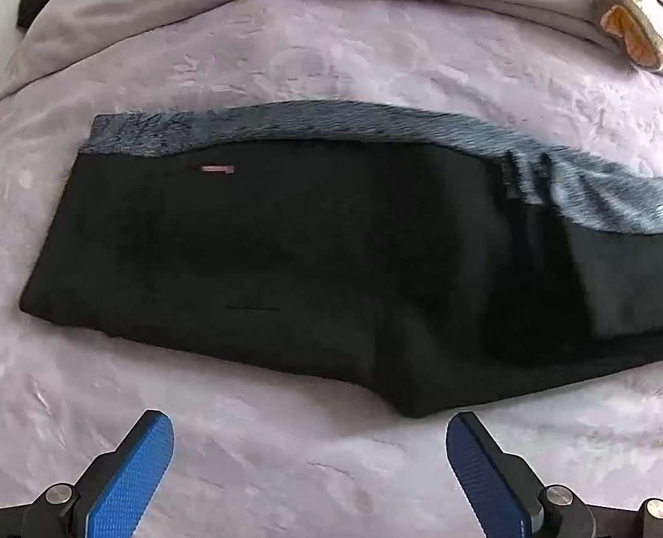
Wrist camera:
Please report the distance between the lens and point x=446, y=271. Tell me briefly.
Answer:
Maybe 0.228 meters.
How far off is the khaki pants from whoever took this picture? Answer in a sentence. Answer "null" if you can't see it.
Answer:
null
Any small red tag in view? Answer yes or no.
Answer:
Yes.
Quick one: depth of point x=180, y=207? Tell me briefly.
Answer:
Depth: 0.254 meters.
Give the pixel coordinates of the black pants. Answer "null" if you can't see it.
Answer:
x=305, y=270
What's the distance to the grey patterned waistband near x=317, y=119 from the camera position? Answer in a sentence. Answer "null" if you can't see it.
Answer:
I'd say 0.272 meters.
